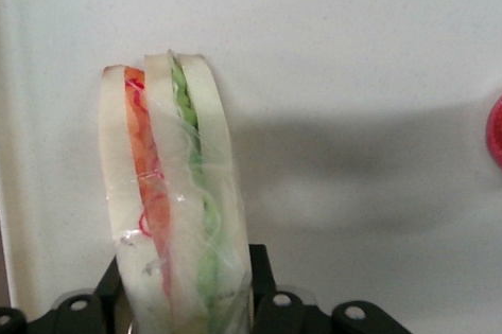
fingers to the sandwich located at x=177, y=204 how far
~0.042 m
